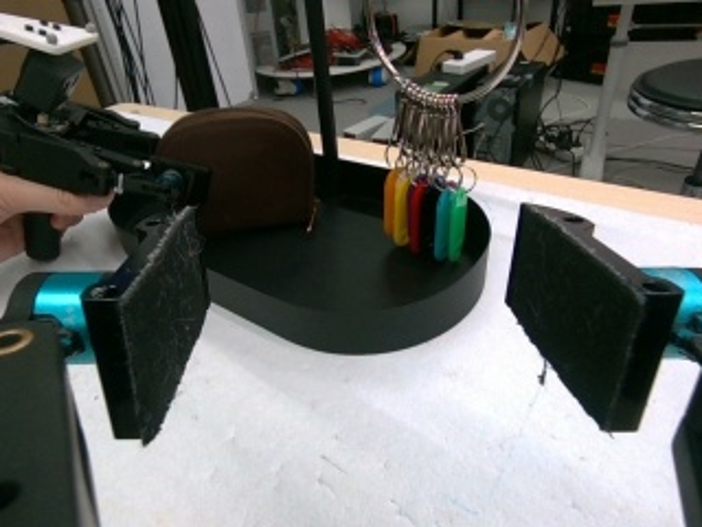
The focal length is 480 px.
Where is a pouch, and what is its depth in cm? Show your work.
Position in the image: (240, 170)
Edges: (233, 109), (241, 232)
Size in the image = √((241 − 233)² + (232 − 109)²) = 123 px
Actual size ≈ 9.0 cm
Distance from the camera = focal length × actual size ÷ size in the image = 480 × 9.0 ÷ 123 = 35.1 cm
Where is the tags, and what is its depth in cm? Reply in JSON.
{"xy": [426, 220], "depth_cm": 29.1}
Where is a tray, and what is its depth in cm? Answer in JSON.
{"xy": [349, 297], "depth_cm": 28.6}
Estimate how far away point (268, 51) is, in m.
2.883
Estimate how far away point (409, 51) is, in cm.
293.3
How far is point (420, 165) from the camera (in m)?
0.275
